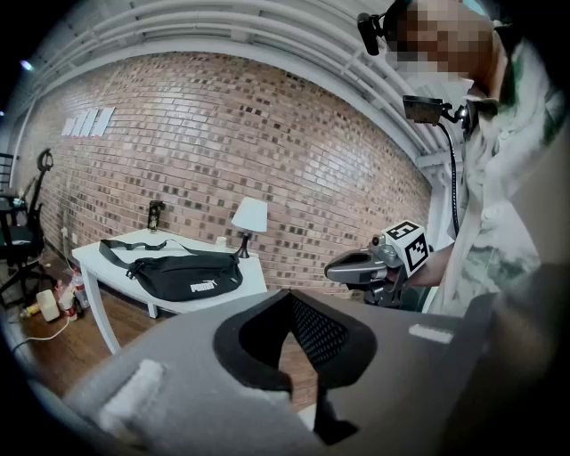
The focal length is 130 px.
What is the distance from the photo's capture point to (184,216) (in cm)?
78.2

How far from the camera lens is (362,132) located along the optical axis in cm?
107.0

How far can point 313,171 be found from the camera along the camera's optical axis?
38.93 inches

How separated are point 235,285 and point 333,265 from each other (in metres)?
0.377

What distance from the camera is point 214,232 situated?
2.785 ft

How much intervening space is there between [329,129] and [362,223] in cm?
90.2

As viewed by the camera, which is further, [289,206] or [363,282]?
[289,206]

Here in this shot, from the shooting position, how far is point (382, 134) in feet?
3.759

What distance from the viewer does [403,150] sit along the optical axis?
1.268m

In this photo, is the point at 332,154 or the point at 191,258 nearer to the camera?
the point at 191,258

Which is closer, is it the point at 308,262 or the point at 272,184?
the point at 272,184

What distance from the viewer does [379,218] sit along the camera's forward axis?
124.9cm

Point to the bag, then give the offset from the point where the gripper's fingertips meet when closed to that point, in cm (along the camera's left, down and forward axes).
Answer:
(184,276), offset (32.4, 10.8, 23.9)

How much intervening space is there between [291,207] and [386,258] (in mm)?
817

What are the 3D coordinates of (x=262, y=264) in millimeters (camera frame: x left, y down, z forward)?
(175, 297, 967)

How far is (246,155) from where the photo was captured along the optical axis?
843mm

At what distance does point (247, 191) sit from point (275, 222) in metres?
0.293

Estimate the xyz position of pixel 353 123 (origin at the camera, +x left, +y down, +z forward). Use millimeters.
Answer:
(-645, -978, 1034)
